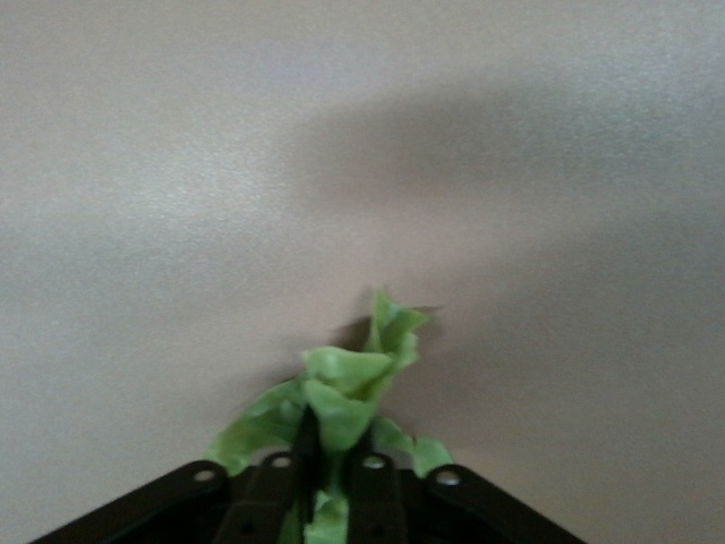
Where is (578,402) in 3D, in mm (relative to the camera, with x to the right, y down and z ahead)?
(75, 45, 154)

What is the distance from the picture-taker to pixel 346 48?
0.131m

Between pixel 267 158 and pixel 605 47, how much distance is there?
107 millimetres

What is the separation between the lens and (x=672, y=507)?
0.162 metres

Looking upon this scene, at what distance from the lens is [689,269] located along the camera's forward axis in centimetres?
14.2

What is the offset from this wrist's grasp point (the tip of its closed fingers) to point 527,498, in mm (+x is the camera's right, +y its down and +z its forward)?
(71, 21, 1)

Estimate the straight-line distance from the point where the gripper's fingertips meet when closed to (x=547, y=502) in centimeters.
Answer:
8.2

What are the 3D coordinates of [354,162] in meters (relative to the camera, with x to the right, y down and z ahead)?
(-0.004, -0.036, 0.139)

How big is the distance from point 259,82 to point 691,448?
194 millimetres

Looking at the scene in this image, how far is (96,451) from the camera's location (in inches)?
6.57

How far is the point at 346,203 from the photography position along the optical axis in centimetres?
14.2

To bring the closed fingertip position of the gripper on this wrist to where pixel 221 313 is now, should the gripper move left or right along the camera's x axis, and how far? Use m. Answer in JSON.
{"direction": "left", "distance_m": 0.040}

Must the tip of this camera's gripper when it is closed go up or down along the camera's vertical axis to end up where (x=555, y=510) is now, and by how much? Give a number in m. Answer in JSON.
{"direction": "down", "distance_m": 0.027}

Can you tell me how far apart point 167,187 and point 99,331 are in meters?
0.059

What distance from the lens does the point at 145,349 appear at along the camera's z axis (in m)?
0.156

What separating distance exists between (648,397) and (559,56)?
0.387 feet

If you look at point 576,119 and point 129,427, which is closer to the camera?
point 576,119

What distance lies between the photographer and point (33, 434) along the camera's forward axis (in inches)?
6.55

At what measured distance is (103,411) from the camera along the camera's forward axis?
0.163m

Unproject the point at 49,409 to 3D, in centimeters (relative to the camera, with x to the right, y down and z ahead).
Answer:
(-11.9, 5.0, 16.4)

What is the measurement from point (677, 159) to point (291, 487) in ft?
0.485

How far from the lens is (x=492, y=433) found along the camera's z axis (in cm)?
15.8

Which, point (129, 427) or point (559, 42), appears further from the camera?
point (129, 427)

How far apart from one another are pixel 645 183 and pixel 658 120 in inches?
0.74
